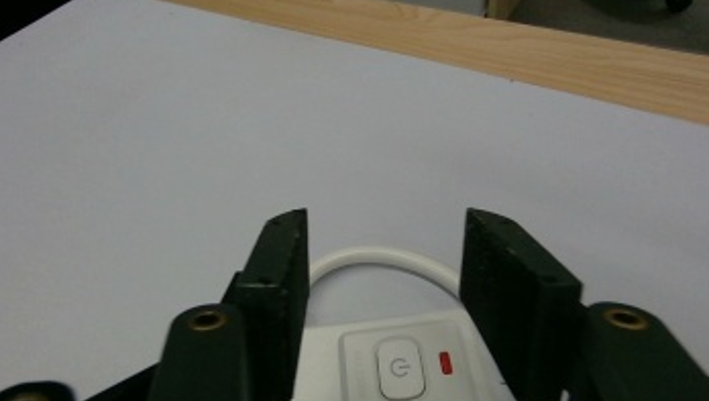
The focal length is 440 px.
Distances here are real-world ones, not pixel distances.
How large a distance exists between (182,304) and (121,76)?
208 millimetres

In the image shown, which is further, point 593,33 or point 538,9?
point 538,9

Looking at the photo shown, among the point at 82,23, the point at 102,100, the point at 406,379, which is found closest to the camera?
the point at 406,379

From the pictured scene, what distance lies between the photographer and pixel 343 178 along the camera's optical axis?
0.733ft

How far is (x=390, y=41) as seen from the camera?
338mm

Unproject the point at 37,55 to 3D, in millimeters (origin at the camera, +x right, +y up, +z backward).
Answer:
(-253, 115, -351)

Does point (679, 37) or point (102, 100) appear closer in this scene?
point (102, 100)

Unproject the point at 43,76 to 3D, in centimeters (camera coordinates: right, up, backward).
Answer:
(-23.3, 9.3, -32.9)

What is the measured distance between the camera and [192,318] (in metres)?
0.070

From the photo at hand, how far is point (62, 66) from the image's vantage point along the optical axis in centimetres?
33.7

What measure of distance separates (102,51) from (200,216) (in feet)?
0.696

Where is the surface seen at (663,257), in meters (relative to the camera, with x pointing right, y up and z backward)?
(0.122, -0.023, -0.175)

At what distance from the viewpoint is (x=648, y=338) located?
64mm

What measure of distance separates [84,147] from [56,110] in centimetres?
5.6

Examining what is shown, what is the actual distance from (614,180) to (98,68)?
1.127ft

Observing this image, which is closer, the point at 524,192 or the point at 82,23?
the point at 524,192

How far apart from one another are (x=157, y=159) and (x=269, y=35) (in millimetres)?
134

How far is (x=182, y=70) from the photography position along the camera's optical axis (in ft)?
1.020

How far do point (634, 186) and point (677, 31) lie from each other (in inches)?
56.97

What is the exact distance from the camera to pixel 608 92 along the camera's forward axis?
10.80 inches

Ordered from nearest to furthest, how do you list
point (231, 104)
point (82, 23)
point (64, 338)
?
point (64, 338), point (231, 104), point (82, 23)

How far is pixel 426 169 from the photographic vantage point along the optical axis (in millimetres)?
221

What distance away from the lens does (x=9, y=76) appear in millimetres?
336
